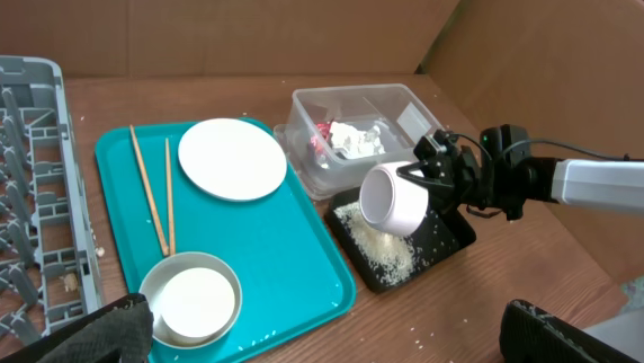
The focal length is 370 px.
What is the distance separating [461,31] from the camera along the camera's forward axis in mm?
1041

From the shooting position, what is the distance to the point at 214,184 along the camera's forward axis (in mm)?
605

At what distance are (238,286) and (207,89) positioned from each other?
451 mm

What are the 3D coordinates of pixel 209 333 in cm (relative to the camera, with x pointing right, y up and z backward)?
(-11.9, -16.1, -38.7)

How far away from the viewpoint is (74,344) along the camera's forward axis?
0.068 meters

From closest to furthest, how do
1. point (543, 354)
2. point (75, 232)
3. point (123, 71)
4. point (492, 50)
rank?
1. point (543, 354)
2. point (75, 232)
3. point (123, 71)
4. point (492, 50)

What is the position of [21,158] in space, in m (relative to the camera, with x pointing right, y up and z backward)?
(-0.415, 0.032, -0.507)

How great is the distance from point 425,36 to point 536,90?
32.8 cm

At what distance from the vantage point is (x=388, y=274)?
0.626 meters

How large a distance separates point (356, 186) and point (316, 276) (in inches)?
8.33

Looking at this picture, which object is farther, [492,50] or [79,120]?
[492,50]

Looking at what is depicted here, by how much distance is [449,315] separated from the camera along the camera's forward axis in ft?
2.039

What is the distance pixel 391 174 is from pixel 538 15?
0.681 meters

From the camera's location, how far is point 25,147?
529mm

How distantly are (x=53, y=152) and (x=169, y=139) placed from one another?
166 millimetres

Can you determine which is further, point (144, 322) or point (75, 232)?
point (75, 232)

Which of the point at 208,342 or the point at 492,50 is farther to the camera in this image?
the point at 492,50

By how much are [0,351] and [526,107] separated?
3.607 ft

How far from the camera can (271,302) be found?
524mm

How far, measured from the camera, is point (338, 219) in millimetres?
632

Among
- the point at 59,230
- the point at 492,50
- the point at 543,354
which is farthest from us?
the point at 492,50

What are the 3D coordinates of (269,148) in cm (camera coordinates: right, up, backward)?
(-9.8, 6.2, -69.0)

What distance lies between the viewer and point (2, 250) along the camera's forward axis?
43.4cm
